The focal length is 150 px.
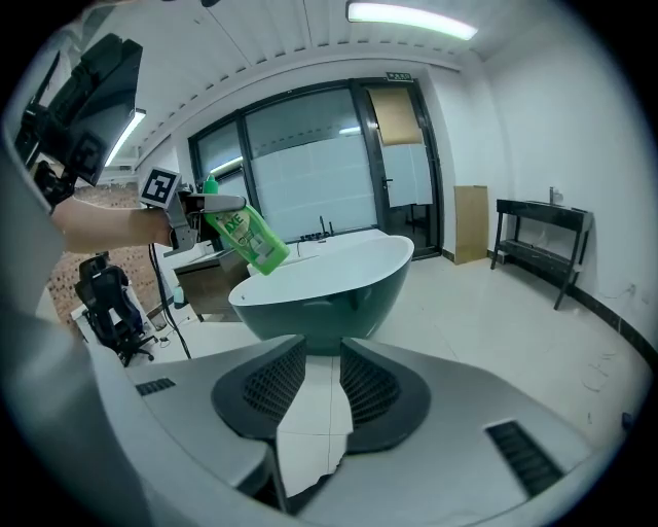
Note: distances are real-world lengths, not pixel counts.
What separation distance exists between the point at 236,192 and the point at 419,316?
2.545m

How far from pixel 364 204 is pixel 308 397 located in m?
1.992

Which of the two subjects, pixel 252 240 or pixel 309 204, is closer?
pixel 252 240

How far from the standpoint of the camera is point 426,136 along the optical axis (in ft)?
4.776

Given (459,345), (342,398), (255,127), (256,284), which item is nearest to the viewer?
(342,398)

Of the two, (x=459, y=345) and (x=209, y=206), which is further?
(x=459, y=345)

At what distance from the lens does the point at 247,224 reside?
275 millimetres

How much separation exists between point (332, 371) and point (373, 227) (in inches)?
66.84

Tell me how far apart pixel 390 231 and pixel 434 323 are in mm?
1298

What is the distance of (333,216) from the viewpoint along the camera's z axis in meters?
1.939

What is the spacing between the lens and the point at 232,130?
156.8 centimetres

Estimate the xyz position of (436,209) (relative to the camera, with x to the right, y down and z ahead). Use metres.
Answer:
(1.526, -0.739, 1.802)

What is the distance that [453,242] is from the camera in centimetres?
165.0

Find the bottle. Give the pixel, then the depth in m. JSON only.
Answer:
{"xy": [249, 238], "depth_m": 0.280}

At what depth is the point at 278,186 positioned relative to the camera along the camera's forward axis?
6.025ft

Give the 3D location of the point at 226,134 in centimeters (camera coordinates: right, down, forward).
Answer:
(-139.7, -182.5, 158.9)

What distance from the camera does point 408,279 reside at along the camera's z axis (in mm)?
1642

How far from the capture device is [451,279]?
1.418m
